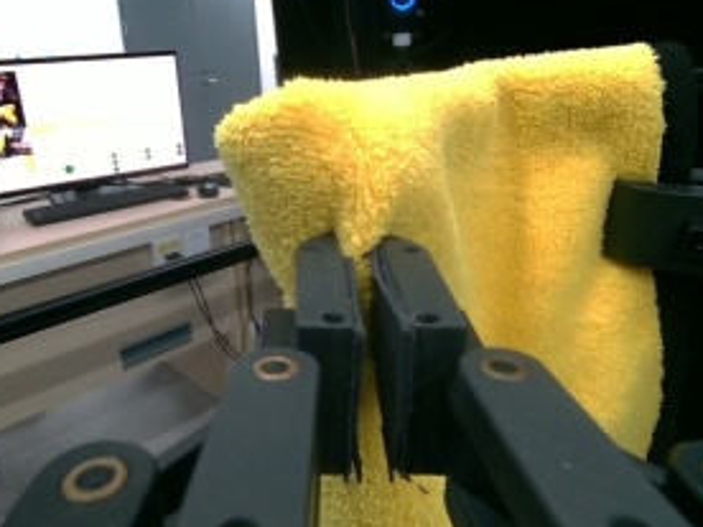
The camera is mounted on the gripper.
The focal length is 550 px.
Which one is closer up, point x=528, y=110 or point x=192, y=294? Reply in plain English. Going with point x=528, y=110.
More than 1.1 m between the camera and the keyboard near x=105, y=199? Yep
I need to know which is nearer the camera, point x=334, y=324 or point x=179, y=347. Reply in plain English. Point x=334, y=324, by the look of it.
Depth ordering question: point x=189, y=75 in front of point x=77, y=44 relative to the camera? Nope
